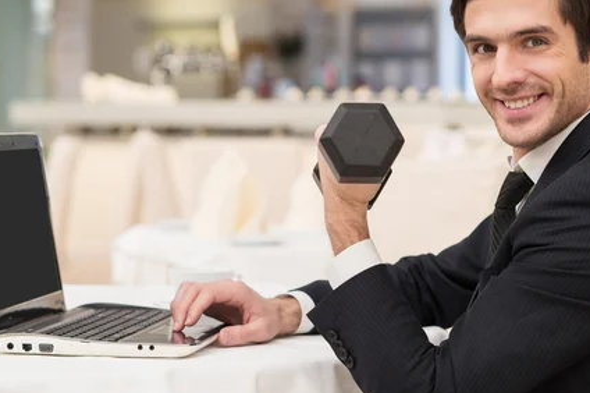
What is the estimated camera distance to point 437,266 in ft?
6.66

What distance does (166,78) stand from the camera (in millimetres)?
9205

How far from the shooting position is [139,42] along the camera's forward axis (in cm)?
1671

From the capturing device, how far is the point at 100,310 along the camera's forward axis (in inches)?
76.6

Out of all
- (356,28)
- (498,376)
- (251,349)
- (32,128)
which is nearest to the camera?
(498,376)

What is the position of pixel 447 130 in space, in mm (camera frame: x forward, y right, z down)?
(5914, 742, -322)

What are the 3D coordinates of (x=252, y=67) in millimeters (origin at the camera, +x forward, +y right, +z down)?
(14211, -494, -1499)

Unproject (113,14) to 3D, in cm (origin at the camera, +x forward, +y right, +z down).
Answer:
(1683, -249, -250)

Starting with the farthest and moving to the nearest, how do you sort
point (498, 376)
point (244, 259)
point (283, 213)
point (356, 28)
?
1. point (356, 28)
2. point (283, 213)
3. point (244, 259)
4. point (498, 376)

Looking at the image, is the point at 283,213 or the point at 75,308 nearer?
the point at 75,308

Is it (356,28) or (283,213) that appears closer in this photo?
(283,213)

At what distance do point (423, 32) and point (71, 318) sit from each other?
13.3 metres

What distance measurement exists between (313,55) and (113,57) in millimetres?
3204

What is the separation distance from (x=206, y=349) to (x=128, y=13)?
15.5m

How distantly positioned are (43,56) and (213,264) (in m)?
14.2

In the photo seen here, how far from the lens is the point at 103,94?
797 cm

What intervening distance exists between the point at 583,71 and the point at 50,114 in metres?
6.49

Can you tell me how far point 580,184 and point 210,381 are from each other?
1.72 feet

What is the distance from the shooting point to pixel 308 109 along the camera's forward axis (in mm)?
6991

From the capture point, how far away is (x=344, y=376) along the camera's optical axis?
1.66 metres

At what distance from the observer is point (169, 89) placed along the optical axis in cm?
813

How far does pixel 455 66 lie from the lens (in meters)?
14.6
